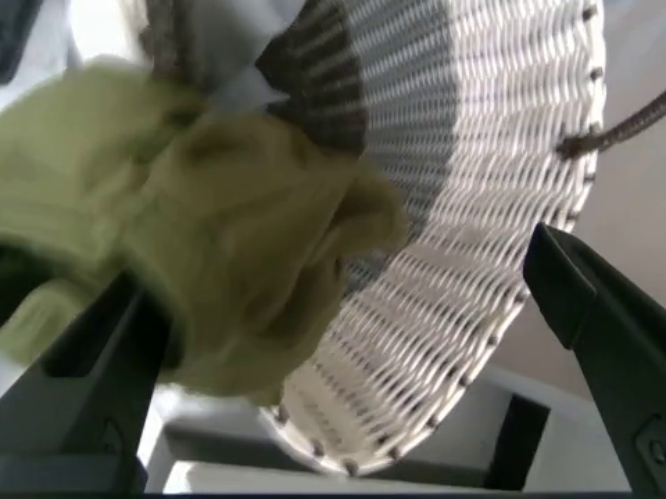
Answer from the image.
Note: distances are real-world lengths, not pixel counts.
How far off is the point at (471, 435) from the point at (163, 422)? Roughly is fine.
The distance is about 67 centimeters.
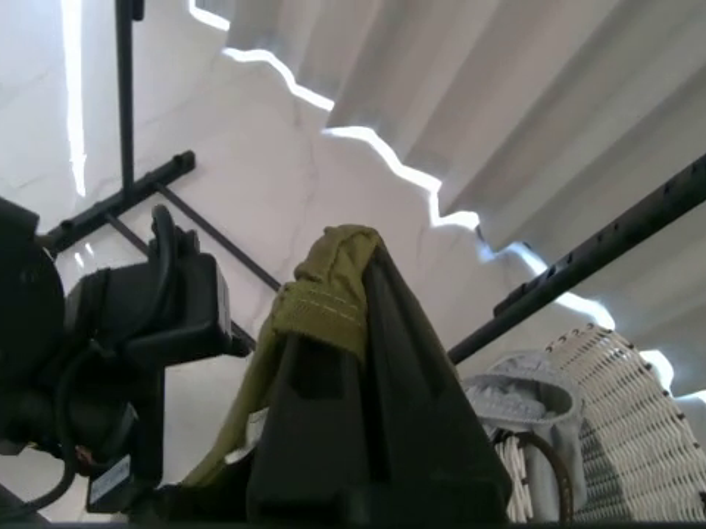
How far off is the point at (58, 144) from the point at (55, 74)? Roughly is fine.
The distance is about 24 centimeters.
